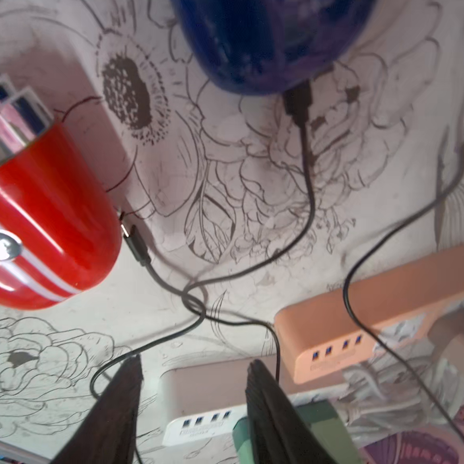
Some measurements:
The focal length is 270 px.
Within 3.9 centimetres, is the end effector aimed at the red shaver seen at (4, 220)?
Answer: no
